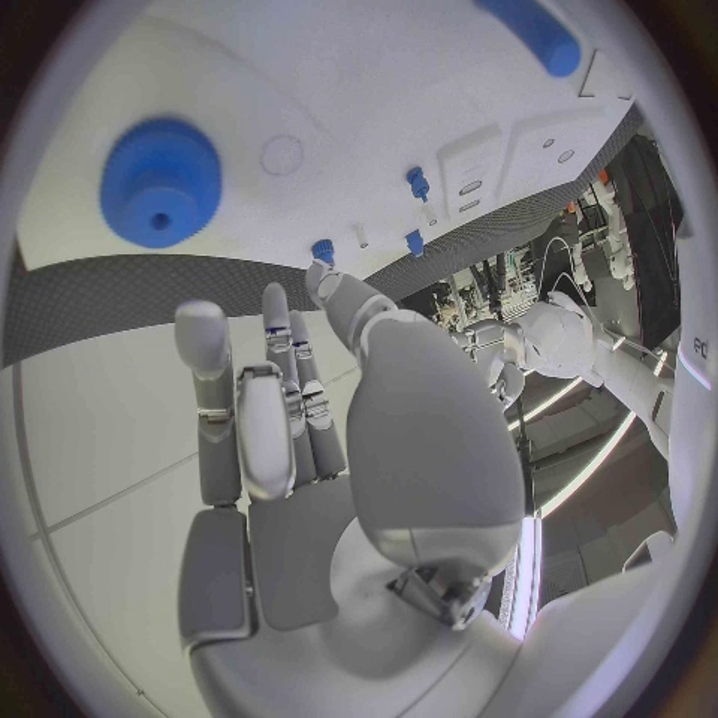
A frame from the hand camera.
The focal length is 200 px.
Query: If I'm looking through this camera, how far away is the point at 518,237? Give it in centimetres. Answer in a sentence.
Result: The camera is separated from the point at 518,237 by 37.7 cm.
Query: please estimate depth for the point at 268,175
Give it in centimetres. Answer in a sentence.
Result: The point at 268,175 appears at a camera distance of 9.2 cm.
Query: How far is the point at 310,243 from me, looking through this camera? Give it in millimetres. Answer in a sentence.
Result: Relative to the camera, the point at 310,243 sits at a depth of 178 mm.
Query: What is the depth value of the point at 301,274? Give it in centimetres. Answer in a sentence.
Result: Seen from the camera, the point at 301,274 lies at a depth of 24.1 cm.
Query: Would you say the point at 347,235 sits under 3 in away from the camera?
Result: No.
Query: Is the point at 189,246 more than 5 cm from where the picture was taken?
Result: Yes.
